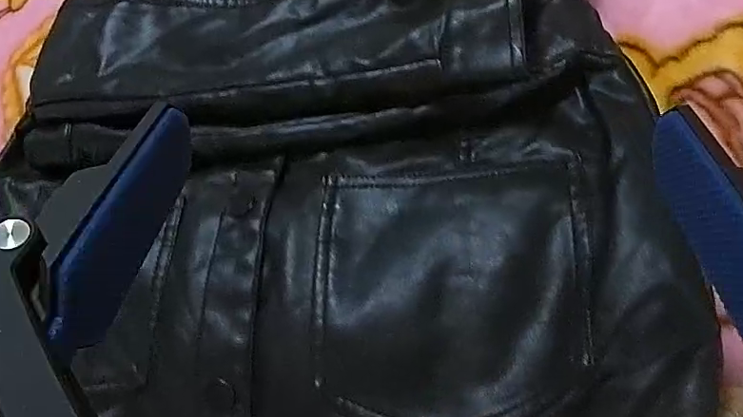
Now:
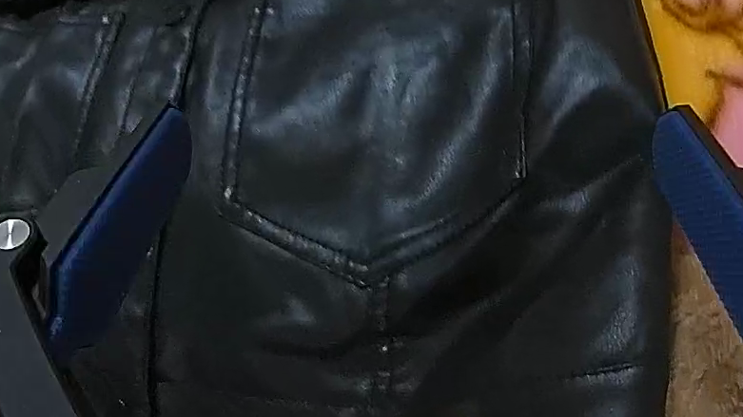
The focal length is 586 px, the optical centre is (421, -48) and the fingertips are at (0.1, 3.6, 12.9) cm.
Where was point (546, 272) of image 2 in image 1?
out of view
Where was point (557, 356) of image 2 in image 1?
out of view
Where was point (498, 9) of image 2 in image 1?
[558, 207]
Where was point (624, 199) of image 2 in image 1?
[679, 378]
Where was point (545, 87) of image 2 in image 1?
[607, 285]
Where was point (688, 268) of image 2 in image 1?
out of view
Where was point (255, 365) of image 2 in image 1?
out of view
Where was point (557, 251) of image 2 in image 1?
out of view
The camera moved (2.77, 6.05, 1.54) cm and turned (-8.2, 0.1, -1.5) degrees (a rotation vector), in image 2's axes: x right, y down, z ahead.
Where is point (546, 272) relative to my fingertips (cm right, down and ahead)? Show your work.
Same point in image 1: out of view, so can't triangulate
Depth by eye ≈ 16.5 cm
Right of the camera ≈ 4.0 cm
Down from the camera ≈ 10.3 cm
Offset = (right, down, depth) − fingertips = (4.0, 10.3, 16.5) − (0.1, 3.6, 12.9) = (3.9, 6.7, 3.6) cm
Is that point where the fingertips would close? no
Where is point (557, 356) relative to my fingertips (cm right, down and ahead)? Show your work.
Same point in image 1: out of view, so can't triangulate
Depth by eye ≈ 13.6 cm
Right of the camera ≈ 3.9 cm
Down from the camera ≈ 11.7 cm
Offset = (right, down, depth) − fingertips = (3.9, 11.7, 13.6) − (0.1, 3.6, 12.9) = (3.8, 8.1, 0.7) cm
Is that point where the fingertips would close? no
